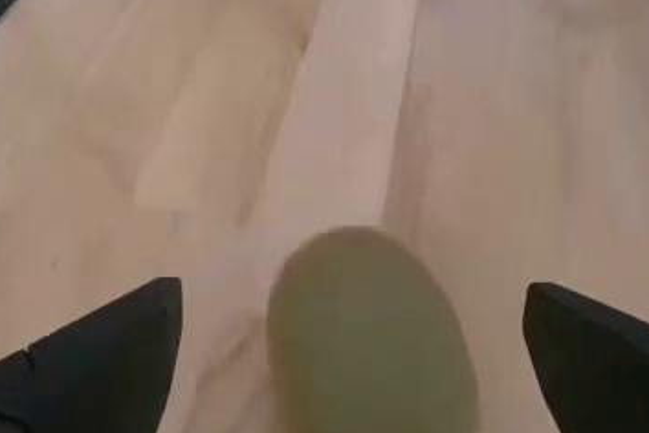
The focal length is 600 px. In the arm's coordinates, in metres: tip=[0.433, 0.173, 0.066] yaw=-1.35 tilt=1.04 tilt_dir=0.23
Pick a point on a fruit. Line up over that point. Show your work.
Fruit: at (373, 366)
Going straight down, the gripper lands at: (357, 368)
Offset right in the image ≈ 0.003 m
Offset up in the image ≈ 0.000 m
Image right, in the arm's axes = (cos(yaw), sin(yaw)) = (cos(-1.35), sin(-1.35)) = (0.219, -0.976)
Image up, in the arm's axes = (-sin(yaw), cos(yaw)) = (0.976, 0.219)
Move = offset right × image right + offset up × image up = 0.003 × (0.219, -0.976) + 0.000 × (0.976, 0.219) = (0.001, -0.003) m
Goal = tip + move = (0.433, 0.173) + (0.001, -0.003) = (0.434, 0.170) m
Length of the move = √(0.001² + (-0.003)²) = 0.003 m
Lined up already (within 0.02 m)? 0.003 < 0.02, so yes
